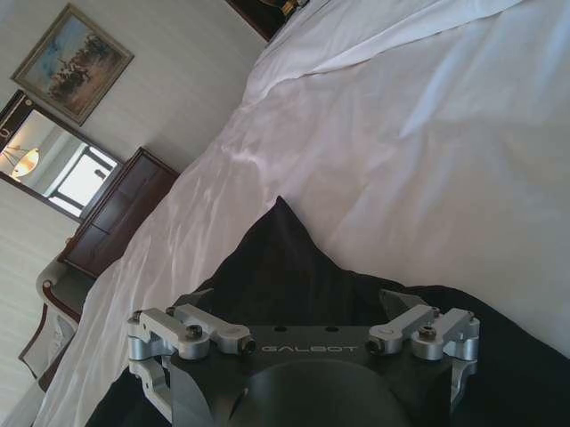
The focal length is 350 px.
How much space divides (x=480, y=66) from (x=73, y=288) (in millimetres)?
3200

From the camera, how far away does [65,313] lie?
8.589 feet

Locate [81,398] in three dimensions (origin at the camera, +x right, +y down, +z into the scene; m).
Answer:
(-0.376, 0.343, 0.648)

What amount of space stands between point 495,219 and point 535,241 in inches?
1.14

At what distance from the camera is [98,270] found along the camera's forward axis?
2875 mm

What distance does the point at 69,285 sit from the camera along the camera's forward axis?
279.1cm

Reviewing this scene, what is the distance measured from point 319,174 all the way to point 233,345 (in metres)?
0.327

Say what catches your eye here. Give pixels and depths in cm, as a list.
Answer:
- black cloth [275,258]: 38.9 cm

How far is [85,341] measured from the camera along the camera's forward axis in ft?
3.157

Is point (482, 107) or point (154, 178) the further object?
point (154, 178)

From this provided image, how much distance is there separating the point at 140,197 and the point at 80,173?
687 mm

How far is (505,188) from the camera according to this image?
220mm

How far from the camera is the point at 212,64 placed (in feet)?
10.667

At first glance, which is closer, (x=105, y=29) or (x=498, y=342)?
(x=498, y=342)

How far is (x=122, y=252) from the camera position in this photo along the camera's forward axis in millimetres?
2895

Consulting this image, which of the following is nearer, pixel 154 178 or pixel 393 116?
pixel 393 116

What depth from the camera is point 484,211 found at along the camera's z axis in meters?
0.222

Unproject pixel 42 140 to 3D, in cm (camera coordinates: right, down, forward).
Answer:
(-202.5, -63.7, 292.1)
